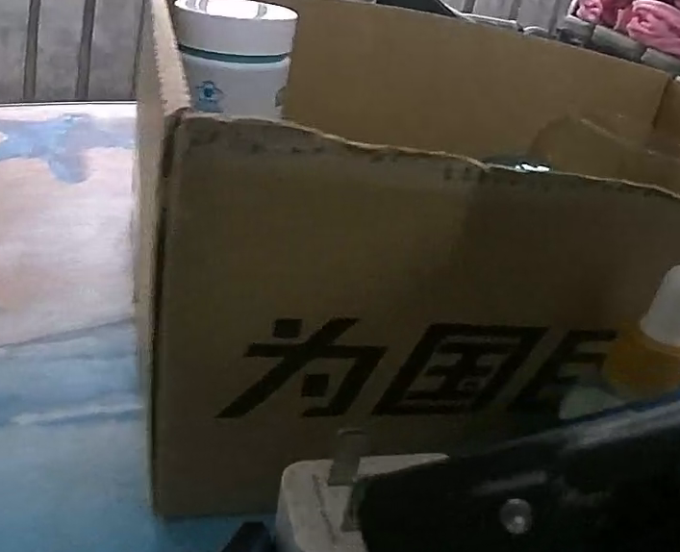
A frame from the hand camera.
12 in — is the point at x=323, y=168 closer than that to the camera? (yes/no)
yes
3 in — is the point at x=649, y=232 closer than that to the camera? (yes/no)
no
6 in — is the point at x=350, y=28 closer than that to the camera? (yes/no)
no
8 in — is the point at x=78, y=195 closer than that to the camera? (yes/no)
no
3 in — is the point at x=522, y=262 closer than that to the camera? (yes/no)
no
